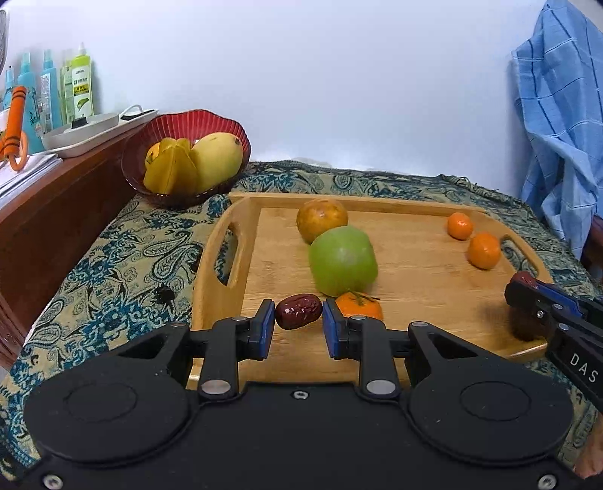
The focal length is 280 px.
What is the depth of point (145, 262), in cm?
28.2
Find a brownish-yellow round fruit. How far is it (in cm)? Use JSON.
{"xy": [321, 219], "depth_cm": 27.3}
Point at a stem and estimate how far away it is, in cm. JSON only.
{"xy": [366, 297], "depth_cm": 19.7}
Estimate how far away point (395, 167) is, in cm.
64.9
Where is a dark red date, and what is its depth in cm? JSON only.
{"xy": [298, 310], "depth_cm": 14.8}
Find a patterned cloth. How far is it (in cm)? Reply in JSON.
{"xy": [113, 256], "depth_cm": 29.4}
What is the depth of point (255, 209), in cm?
34.7
